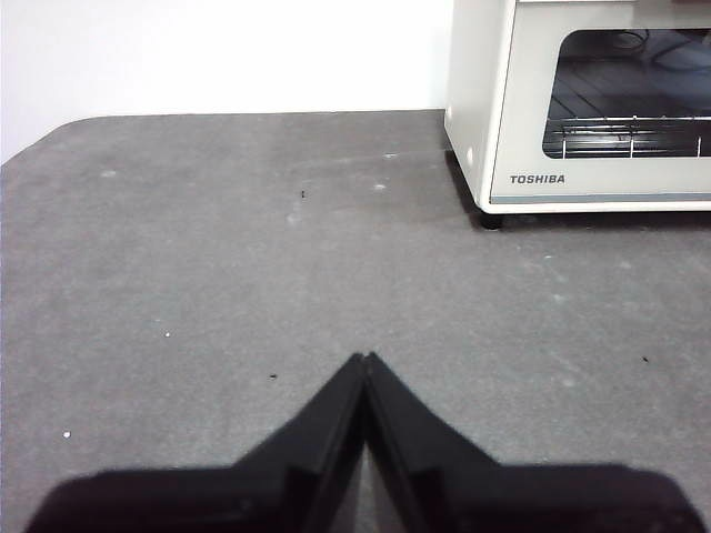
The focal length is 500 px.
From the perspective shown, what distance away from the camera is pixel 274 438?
88mm

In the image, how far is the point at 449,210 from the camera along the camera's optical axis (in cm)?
45.0

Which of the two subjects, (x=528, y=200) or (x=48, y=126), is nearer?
(x=528, y=200)

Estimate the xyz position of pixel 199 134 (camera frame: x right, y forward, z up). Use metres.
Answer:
(-0.201, 0.619, 0.162)

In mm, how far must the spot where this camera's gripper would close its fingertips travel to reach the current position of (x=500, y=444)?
151

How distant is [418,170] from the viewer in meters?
0.53

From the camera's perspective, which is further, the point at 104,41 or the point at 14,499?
the point at 104,41

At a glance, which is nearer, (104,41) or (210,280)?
(210,280)

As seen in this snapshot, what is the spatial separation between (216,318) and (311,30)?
45.1cm

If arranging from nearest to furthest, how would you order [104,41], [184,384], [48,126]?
[184,384]
[104,41]
[48,126]

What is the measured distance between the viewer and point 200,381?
0.28 metres

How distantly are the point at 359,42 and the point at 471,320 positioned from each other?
45.8 cm

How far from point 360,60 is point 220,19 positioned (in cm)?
17.8

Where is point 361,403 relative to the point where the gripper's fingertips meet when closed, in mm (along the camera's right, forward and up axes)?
(-1, -13, 0)

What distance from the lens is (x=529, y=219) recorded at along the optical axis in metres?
0.43

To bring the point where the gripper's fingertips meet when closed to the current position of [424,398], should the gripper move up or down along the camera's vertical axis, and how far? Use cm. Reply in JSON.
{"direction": "down", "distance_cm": 4.1}

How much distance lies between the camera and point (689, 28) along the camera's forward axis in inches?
12.64

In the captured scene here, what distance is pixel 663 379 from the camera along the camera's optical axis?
11.08 inches

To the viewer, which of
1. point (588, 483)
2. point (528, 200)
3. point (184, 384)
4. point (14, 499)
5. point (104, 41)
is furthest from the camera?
point (104, 41)

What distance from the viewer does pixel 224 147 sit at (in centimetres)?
58.1

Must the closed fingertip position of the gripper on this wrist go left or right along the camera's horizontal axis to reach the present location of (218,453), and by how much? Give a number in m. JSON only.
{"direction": "left", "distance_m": 0.071}

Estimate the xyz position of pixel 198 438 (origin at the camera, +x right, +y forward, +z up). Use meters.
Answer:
(-0.082, 0.250, -0.084)

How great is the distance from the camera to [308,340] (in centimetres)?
30.9

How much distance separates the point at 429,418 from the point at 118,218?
417 millimetres

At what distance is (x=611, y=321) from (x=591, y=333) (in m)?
0.02

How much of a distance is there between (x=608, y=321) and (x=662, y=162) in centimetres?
14.0

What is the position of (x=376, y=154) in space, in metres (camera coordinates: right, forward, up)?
(0.014, 0.561, 0.125)
